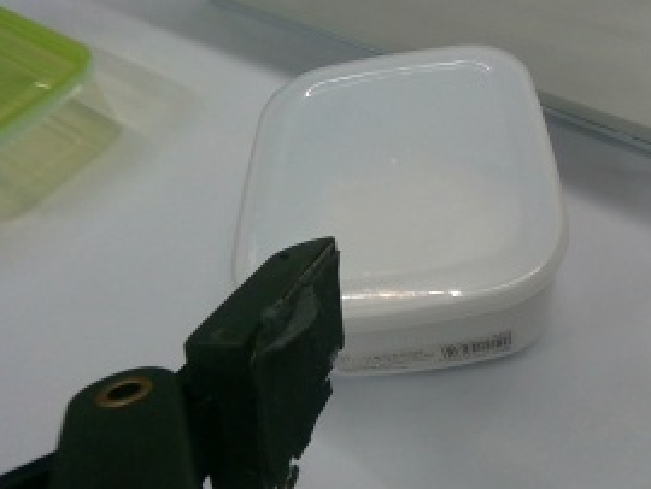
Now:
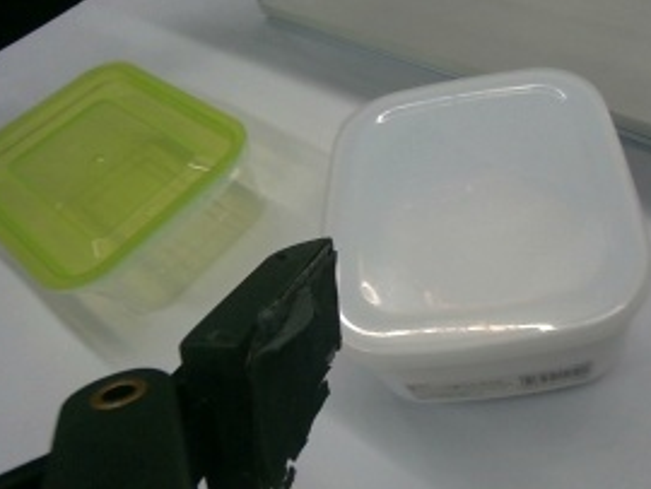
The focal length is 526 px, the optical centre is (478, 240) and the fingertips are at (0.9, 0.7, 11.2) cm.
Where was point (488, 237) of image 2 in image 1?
[409, 206]
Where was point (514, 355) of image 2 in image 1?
[431, 321]
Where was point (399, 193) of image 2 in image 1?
[322, 165]
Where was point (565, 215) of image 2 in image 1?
[485, 185]
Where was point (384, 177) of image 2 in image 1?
[309, 148]
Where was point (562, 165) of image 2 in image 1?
[485, 137]
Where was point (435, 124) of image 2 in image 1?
[362, 97]
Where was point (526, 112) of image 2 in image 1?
[453, 87]
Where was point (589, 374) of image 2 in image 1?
[512, 345]
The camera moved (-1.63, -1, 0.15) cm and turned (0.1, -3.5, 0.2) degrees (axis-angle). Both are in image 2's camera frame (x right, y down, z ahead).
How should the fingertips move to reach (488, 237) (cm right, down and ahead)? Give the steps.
Same point in image 1: (409, 206)
Lens distortion: small
Corrected for the turn = (409, 206) rotated by (-0.1, 3.5, -0.2) degrees = (441, 207)
Parallax in x = 441 - 488 = -47 px
Pixels from centre = 441 - 478 = -37 px
Depth = (focal length * move right - pixels from centre * move ahead) / parallax = (526 * (-1.63) - (-37) * 0.15) / (-47) = (-857.38 - (-5.55)) / (-47) = -851.83 / (-47) = 18.1 cm
Right of the camera = (x - centre x) * depth / focal length = (488 - 478) * 18.1 / 526 = 0.3 cm
Down from the camera = (y - centre y) * depth / focal length = (237 - 240) * 18.1 / 526 = -0.1 cm
Offset = (right, down, depth) - fingertips = (0.3, -0.1, 18.1) - (0.9, 0.7, 11.2) = (-0.6, -0.8, 6.9) cm
Between the fingers? no
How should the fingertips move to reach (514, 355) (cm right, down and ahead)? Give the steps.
Same point in image 1: (431, 321)
Lens distortion: small
Corrected for the turn = (431, 321) rotated by (-0.1, 3.5, -0.2) degrees = (464, 322)
Parallax in x = 464 - 514 = -50 px
Pixels from centre = 464 - 478 = -14 px
Depth = (focal length * move right - pixels from centre * move ahead) / parallax = (526 * (-1.63) - (-14) * 0.15) / (-50) = (-857.38 - (-2.1)) / (-50) = -855.28 / (-50) = 17.1 cm
Right of the camera = (x - centre x) * depth / focal length = (514 - 478) * 17.1 / 526 = 1.2 cm
Down from the camera = (y - centre y) * depth / focal length = (355 - 240) * 17.1 / 526 = 3.7 cm
Offset = (right, down, depth) - fingertips = (1.2, 3.7, 17.1) - (0.9, 0.7, 11.2) = (0.3, 3.0, 5.9) cm
Between the fingers? no
